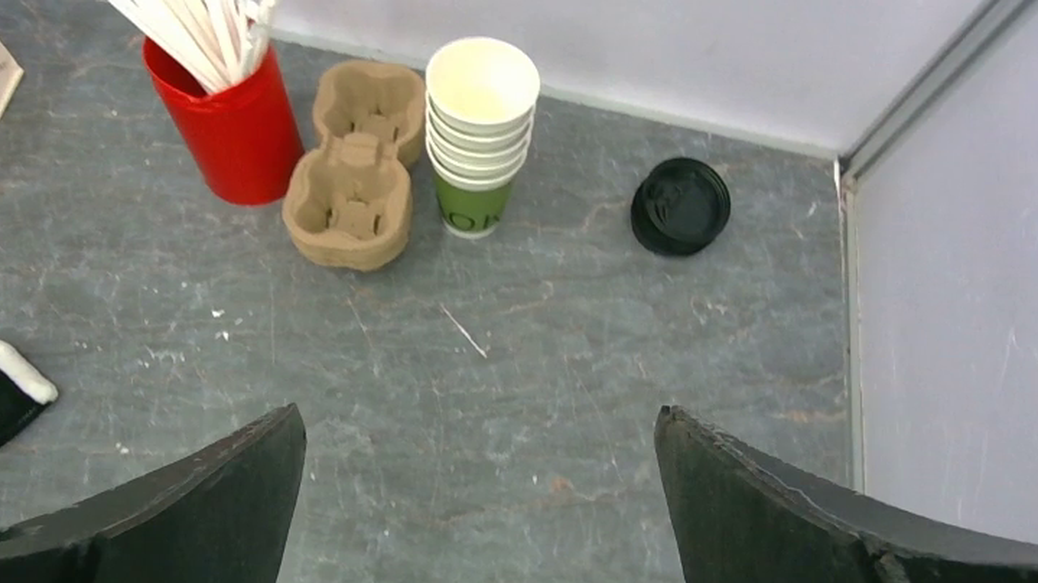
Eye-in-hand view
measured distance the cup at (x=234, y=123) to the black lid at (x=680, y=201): 16.7 in
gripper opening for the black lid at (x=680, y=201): 4.1 in
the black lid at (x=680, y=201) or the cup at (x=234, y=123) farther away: the black lid
